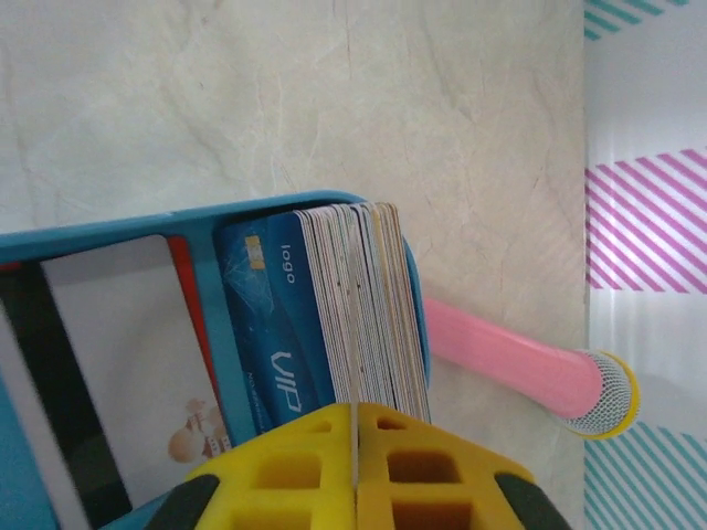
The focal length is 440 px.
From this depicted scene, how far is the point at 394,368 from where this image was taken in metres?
0.14

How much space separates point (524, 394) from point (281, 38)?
0.725ft

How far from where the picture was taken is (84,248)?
0.13 m

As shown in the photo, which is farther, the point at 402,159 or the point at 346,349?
the point at 402,159

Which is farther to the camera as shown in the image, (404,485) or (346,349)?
(346,349)

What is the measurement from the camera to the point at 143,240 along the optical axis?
0.14 meters

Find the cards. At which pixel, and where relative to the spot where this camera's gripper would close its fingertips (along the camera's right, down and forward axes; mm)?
(365, 298), offset (3, -26, 37)

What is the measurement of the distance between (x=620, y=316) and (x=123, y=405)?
303mm

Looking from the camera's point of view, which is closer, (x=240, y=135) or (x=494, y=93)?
(x=240, y=135)

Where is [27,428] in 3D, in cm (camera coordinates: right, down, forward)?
(-9.5, 4.8, 12.8)

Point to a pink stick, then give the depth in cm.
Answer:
[508,359], 22.5 cm

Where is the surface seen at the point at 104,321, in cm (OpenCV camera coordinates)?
(-7.8, 1.8, 13.7)

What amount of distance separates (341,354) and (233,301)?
52mm

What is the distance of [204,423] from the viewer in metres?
0.16

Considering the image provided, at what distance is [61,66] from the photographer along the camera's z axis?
0.14 meters

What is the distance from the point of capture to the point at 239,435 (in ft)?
0.54

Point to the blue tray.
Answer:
(133, 226)

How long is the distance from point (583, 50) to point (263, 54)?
0.813 feet

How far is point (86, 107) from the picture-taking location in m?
0.14

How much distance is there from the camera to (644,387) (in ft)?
0.93
